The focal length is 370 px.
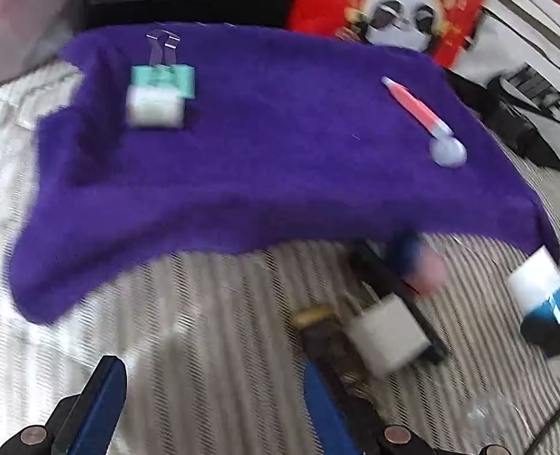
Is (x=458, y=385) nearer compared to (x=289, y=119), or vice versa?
(x=458, y=385)

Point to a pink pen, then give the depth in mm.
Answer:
[413, 107], 323 mm

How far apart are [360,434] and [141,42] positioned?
30.7cm

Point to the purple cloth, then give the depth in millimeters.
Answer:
[269,167], 228 millimeters

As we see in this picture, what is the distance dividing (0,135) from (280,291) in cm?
22.8

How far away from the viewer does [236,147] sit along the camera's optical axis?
23.3 cm

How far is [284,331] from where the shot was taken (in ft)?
0.553

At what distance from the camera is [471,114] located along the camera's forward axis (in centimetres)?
31.0

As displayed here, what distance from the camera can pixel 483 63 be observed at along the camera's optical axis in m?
0.396

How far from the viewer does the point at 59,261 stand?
13.5 cm

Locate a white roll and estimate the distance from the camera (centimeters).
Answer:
[155,110], 21.0 centimeters

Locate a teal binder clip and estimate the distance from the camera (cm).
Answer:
(161, 76), 24.2 cm

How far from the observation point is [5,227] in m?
0.162

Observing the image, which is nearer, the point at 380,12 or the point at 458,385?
the point at 458,385

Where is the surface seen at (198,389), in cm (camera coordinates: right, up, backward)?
(-3.4, -6.9, -14.1)

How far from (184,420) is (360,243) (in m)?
0.125

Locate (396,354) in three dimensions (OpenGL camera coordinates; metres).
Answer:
(0.053, -0.054, -0.150)

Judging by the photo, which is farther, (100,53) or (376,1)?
(376,1)

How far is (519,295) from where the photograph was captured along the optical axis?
18.7 centimetres

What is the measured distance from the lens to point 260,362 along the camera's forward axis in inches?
6.14

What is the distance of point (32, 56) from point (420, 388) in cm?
38.6
